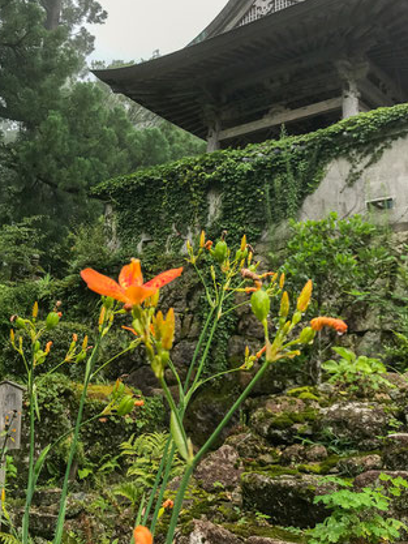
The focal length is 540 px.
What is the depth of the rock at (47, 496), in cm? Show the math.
Edge pixels: (34, 497), (60, 497)
Real size: about 30.6 cm
Apparent size = 60 - 34 = 26 px
Depth = focal length * real size / apparent size = 540 * 30.6 / 26 = 635.5 cm
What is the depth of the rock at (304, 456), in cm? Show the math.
Edge pixels: (280, 457), (327, 450)
Real size: about 37.8 cm
Apparent size = sqrt((327 - 280)^2 + (457 - 450)^2) = 48 px
Depth = focal length * real size / apparent size = 540 * 37.8 / 48 = 425.2 cm
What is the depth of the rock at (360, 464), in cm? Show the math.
Edge pixels: (333, 470), (381, 460)
Real size: about 33.9 cm
Apparent size = sqrt((381 - 333)^2 + (470 - 460)^2) = 49 px
Depth = focal length * real size / apparent size = 540 * 33.9 / 49 = 373.6 cm
